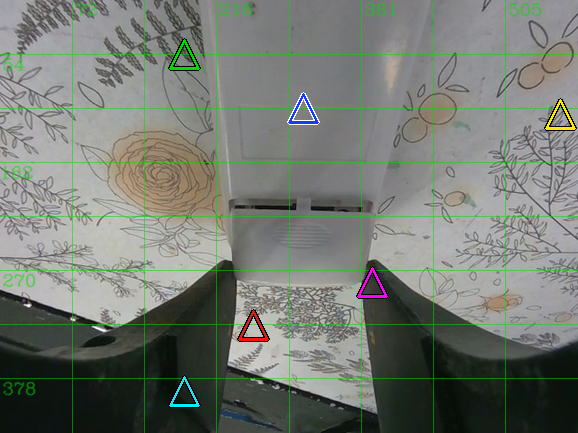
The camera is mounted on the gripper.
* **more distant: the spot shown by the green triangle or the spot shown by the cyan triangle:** spot shown by the green triangle
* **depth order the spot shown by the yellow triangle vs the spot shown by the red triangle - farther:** spot shown by the red triangle
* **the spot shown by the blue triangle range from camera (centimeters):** 10.4
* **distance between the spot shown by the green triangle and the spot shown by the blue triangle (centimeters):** 4.0
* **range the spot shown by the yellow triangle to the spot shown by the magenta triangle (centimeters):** 8.6
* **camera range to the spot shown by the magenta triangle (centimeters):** 12.8
